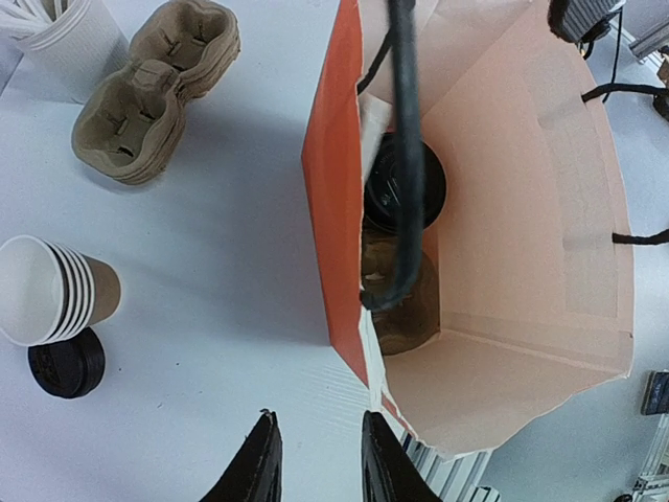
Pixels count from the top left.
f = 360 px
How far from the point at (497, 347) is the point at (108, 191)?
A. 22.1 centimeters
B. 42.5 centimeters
B
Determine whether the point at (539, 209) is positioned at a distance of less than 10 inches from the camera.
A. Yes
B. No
A
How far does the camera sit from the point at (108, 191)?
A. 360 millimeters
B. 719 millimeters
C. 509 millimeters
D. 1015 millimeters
A
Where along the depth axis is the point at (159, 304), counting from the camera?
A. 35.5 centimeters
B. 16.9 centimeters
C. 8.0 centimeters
A
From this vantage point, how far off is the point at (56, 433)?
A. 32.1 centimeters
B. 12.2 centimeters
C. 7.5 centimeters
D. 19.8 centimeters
A
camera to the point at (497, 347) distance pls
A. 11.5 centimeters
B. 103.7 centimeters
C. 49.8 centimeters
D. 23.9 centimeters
D
